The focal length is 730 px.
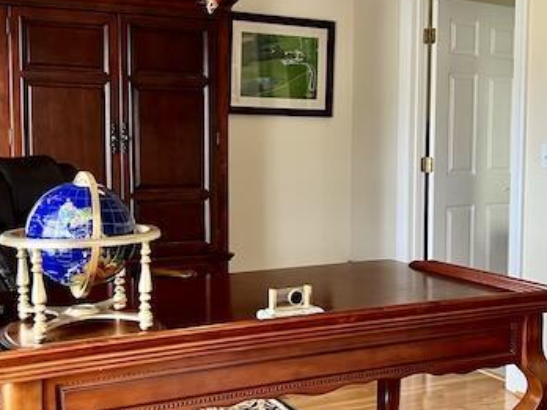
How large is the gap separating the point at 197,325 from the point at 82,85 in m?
2.20

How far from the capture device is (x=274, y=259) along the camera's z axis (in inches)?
182

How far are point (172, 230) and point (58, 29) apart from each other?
3.61ft

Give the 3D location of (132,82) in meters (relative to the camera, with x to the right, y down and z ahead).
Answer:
(-0.68, -0.59, 3.50)

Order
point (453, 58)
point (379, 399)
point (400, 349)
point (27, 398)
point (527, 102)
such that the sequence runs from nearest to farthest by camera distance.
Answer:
1. point (27, 398)
2. point (400, 349)
3. point (379, 399)
4. point (527, 102)
5. point (453, 58)

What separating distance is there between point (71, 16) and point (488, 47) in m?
2.50

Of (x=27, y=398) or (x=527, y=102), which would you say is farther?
(x=527, y=102)

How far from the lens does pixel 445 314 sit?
1.75m

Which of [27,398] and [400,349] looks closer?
[27,398]

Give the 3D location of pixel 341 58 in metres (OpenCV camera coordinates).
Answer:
(0.45, -0.96, 4.76)

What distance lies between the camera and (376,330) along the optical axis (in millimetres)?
1675

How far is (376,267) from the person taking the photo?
2279 mm

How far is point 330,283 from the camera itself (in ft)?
6.59

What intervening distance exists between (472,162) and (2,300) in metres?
3.28

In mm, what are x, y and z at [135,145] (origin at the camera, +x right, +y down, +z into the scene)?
(-673, -292, 3535)

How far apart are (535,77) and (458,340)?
2.01 meters

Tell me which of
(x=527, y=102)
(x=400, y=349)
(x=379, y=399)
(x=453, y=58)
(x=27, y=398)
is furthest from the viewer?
(x=453, y=58)

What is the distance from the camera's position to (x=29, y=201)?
241cm

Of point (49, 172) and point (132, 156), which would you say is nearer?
point (49, 172)

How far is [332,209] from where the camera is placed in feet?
15.8

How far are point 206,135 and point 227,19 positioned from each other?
2.00 ft

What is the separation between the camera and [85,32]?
11.1 feet

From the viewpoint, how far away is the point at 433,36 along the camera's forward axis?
13.8 feet
